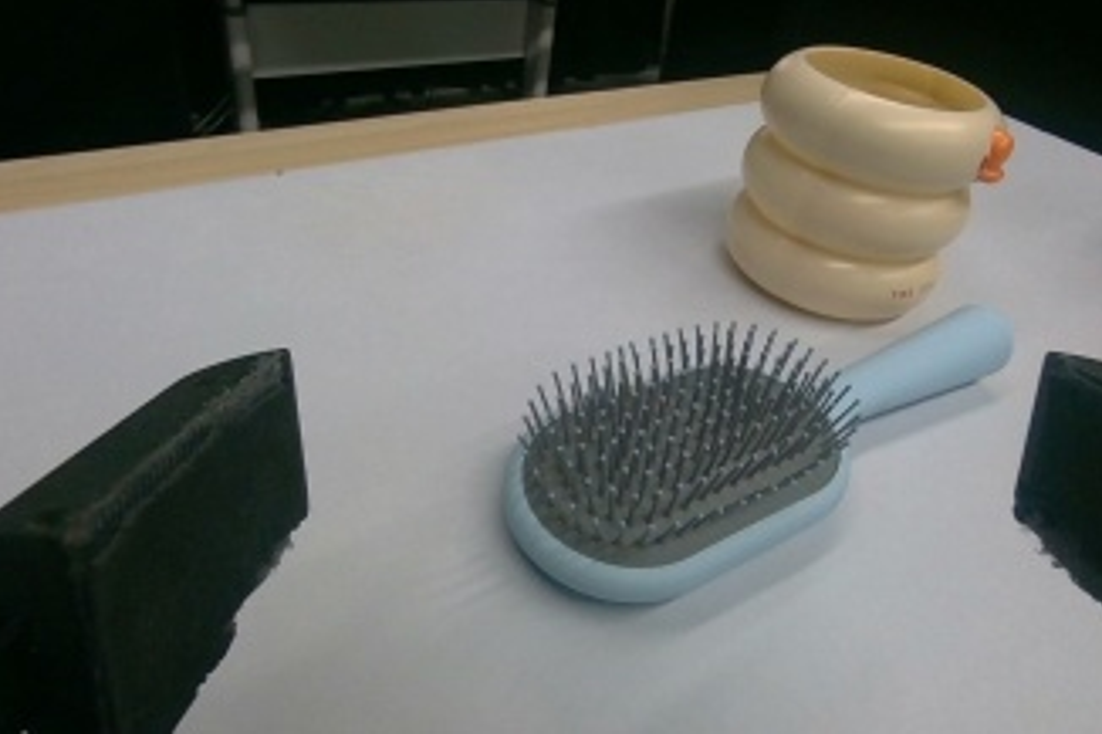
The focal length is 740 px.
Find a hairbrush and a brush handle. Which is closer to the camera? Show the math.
Hairbrush: at (677, 468), depth ≈ 20.8 cm
Brush handle: at (951, 353), depth ≈ 29.2 cm
Comparison: 20.8 < 29.2
Answer: hairbrush
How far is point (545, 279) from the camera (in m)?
0.33
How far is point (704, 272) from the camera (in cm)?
35.6
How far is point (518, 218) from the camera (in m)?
0.37
